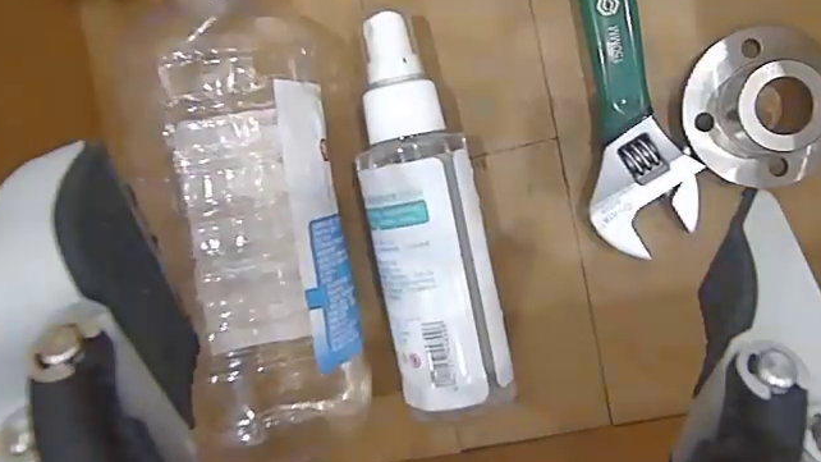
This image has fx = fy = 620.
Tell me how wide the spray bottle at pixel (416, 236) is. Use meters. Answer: 0.037 meters
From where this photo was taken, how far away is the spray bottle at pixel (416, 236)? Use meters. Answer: 0.196 meters
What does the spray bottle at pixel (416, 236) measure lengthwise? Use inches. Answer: 5.3 inches
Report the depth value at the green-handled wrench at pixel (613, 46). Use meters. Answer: 0.214 meters
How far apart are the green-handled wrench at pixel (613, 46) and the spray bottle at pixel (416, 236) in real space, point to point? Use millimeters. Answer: 95 millimeters
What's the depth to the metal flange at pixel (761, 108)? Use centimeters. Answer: 21.7 centimeters
